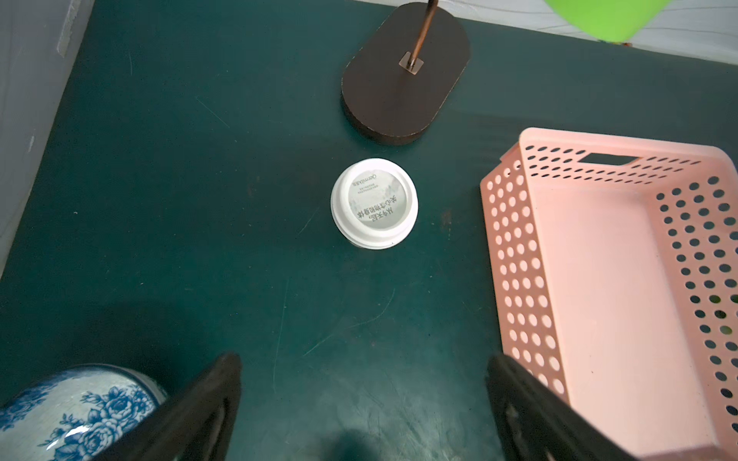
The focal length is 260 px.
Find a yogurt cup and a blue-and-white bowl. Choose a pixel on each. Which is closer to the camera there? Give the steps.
Yogurt cup: at (373, 196), depth ≈ 21.0 cm
Blue-and-white bowl: at (78, 410), depth ≈ 18.7 cm
Compare the depths: 18.7 < 21.0
Closer to the camera: blue-and-white bowl
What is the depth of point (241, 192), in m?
0.267
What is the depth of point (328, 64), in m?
0.325
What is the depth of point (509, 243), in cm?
25.4
